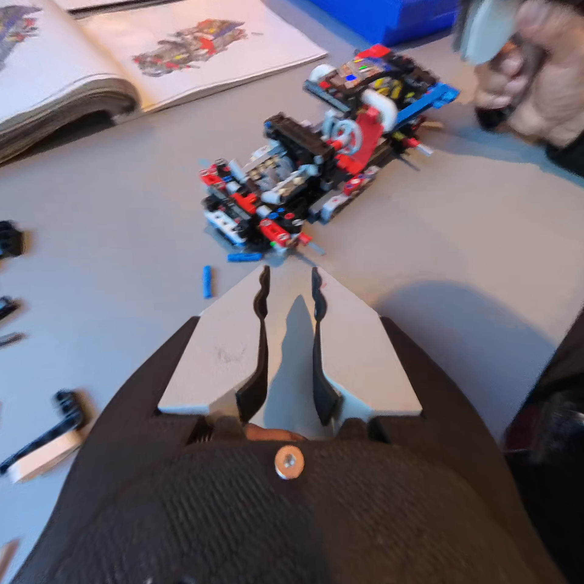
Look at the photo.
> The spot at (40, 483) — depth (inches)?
4.9 in.
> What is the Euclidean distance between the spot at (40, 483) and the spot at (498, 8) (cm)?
42.7 cm.
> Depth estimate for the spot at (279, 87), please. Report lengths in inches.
11.1 in.
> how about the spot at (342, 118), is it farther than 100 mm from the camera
Yes.
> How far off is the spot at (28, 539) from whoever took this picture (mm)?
117 mm.
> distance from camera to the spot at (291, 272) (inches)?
7.4 in.
